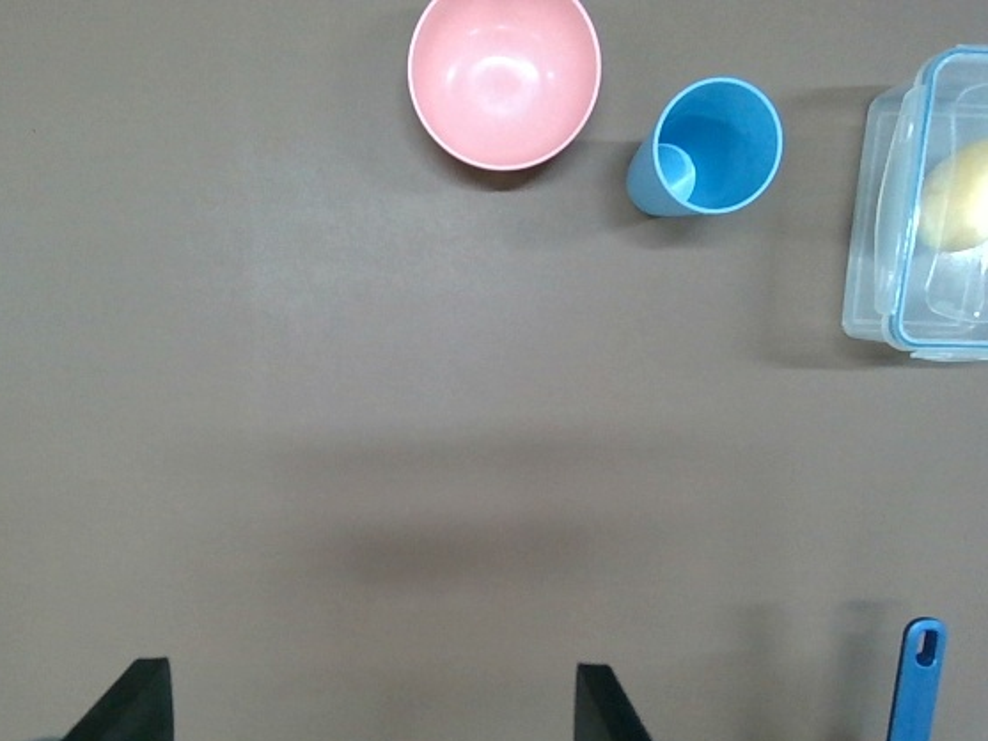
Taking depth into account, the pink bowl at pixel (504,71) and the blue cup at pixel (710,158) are 17 centimeters apart.
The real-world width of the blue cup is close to 9 centimeters.
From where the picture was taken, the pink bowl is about 52 centimeters away.
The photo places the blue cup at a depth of 51 centimeters.
